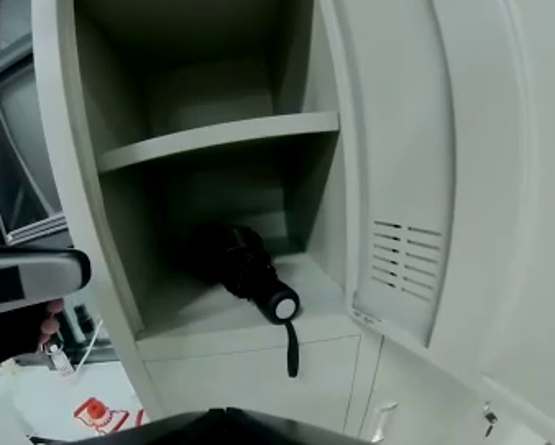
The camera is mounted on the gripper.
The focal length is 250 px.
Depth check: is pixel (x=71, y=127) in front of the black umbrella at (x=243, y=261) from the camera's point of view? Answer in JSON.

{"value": true}

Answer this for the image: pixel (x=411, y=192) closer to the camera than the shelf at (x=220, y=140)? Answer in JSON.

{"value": true}

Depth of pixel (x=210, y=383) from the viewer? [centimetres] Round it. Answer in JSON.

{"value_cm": 25}

